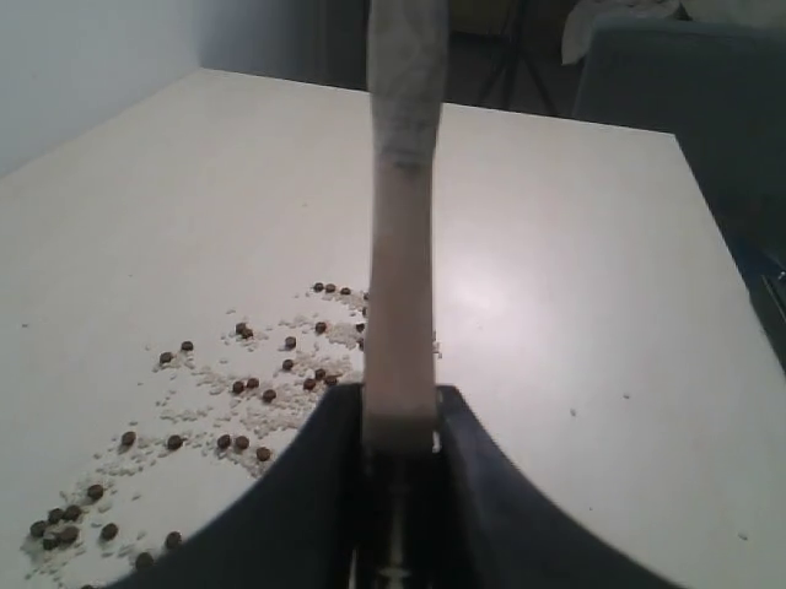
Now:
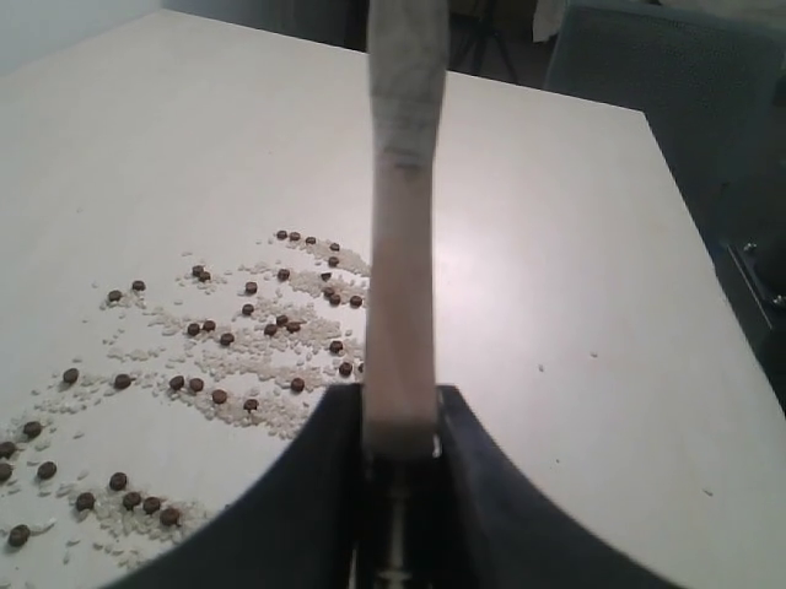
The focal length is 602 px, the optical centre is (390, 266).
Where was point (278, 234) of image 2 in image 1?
[314, 287]
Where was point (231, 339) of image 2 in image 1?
[273, 395]
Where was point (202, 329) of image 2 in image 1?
[246, 387]
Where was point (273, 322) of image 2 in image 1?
[311, 376]
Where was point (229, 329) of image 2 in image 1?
[270, 385]
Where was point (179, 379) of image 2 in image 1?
[226, 438]
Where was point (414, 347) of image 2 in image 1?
moved
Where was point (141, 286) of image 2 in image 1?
[190, 346]
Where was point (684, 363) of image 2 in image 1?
[720, 401]
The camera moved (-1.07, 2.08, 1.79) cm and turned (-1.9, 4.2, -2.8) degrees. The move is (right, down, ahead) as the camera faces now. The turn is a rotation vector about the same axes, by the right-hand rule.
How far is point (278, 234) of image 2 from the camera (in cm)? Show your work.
Match in image 1: (314, 287)
Lens distortion: small
Corrected for the turn = (314, 287) rotated by (1.9, -4.2, 2.8) degrees = (268, 262)
Disparity in y = 262 − 234 = 28 px
Pixels from centre = 262 − 266 = -4 px
Depth = (focal length × move down − pixels from centre × move ahead) ÷ disparity = (602 × 2.08 − (-4) × 1.79) ÷ 28 = (1252.16 − (-7.16)) ÷ 28 = 1259.32 ÷ 28 = 45.0 cm
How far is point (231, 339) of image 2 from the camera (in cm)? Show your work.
Match in image 1: (273, 395)
Lens distortion: small
Corrected for the turn = (273, 395) rotated by (1.9, -4.2, 2.8) degrees = (222, 369)
Disparity in y = 369 − 339 = 30 px
Pixels from centre = 369 − 266 = 103 px
Depth = (focal length × move down − pixels from centre × move ahead) ÷ disparity = (602 × 2.08 − 103 × 1.79) ÷ 30 = (1252.16 − 184.37) ÷ 30 = 1067.79 ÷ 30 = 35.6 cm
